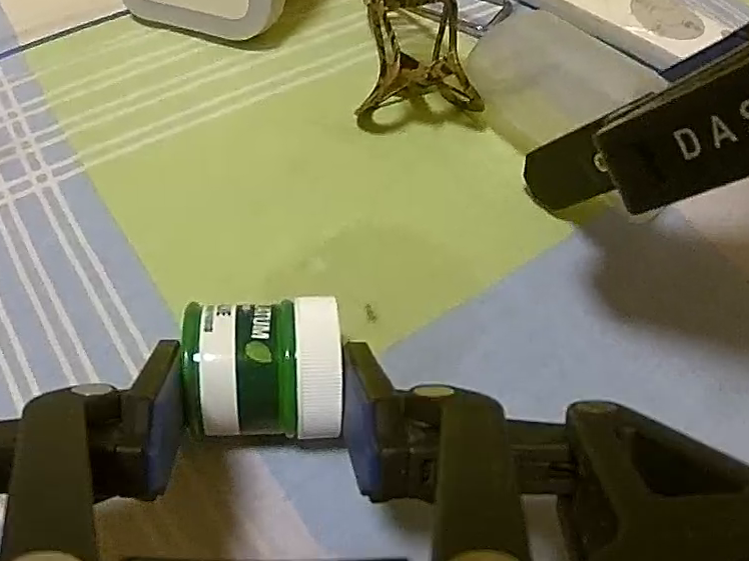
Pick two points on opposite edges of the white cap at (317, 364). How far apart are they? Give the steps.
Real size ~ 2.9 cm
Opposite edges: (316, 297), (320, 437)
Apparent size = sqrt((320 - 316)**2 + (437 - 297)**2) = 140 px
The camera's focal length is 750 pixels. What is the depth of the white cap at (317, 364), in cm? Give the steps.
Depth = focal length * real size / apparent size = 750 * 2.9 / 140 = 15.5 cm
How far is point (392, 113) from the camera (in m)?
0.245
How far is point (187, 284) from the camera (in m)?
0.198
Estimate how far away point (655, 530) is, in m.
0.061
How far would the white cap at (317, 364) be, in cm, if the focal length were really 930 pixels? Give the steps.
Depth = focal length * real size / apparent size = 930 * 2.9 / 140 = 19.3 cm
